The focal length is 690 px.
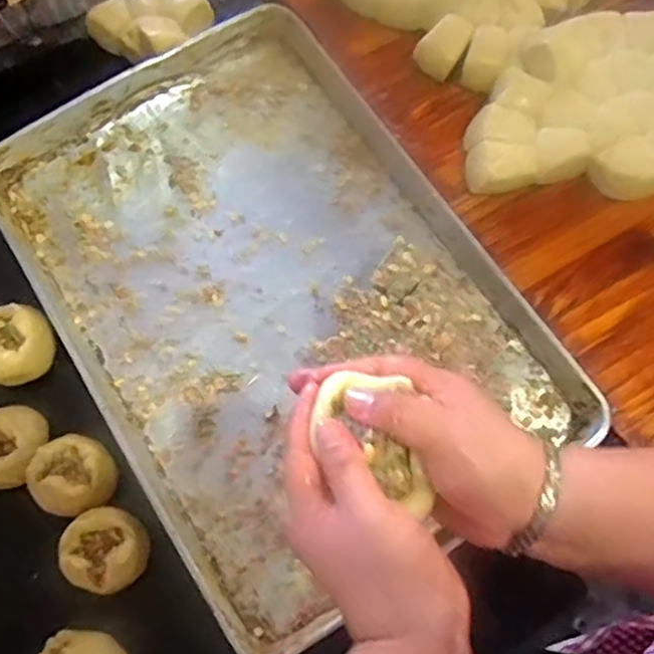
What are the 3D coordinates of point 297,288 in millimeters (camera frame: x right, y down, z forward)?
(-32, -41, 745)

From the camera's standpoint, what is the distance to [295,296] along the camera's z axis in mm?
740

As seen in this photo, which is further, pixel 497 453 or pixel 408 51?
pixel 408 51

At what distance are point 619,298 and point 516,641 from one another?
345mm

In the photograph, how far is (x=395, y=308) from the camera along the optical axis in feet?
2.207

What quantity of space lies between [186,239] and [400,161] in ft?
0.820

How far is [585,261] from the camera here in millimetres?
708

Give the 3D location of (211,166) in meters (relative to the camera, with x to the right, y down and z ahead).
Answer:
(-0.133, -0.184, 0.790)

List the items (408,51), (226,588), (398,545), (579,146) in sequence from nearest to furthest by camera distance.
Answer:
(398,545), (226,588), (579,146), (408,51)

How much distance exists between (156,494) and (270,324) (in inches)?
8.24

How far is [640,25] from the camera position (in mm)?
768

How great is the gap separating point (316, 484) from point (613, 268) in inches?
18.40

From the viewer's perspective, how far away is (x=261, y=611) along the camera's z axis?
0.624m

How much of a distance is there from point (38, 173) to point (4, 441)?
0.317 m

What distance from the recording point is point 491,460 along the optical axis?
36.1 centimetres

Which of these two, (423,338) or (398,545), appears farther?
(423,338)

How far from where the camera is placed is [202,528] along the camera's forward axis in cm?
64.9

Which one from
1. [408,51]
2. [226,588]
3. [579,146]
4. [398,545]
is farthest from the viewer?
[408,51]

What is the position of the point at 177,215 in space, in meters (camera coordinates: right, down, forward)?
(-0.168, -0.125, 0.769)

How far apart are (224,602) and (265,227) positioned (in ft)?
1.284

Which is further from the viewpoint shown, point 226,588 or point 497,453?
point 226,588

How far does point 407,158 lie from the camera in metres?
0.743

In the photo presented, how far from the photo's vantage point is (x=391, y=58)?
784 mm
